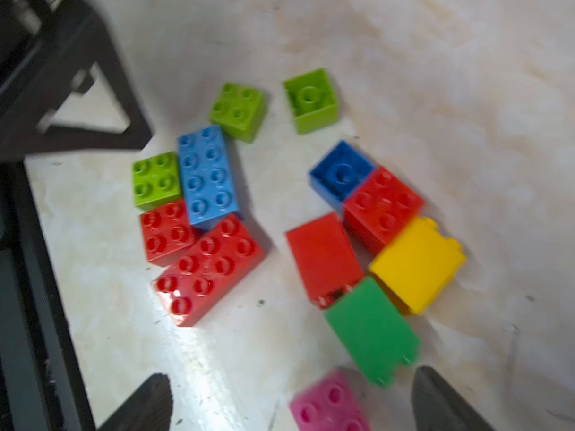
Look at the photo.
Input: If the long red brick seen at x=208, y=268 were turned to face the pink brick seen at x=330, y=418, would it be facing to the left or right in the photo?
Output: Right.
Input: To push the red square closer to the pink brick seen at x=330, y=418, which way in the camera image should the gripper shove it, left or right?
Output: Right.
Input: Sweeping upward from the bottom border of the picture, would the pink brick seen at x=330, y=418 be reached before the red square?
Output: Yes.
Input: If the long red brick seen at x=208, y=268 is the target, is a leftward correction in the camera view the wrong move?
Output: No.
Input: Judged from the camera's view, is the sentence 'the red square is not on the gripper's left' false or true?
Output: False.
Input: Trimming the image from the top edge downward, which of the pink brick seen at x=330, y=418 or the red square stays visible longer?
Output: The pink brick.
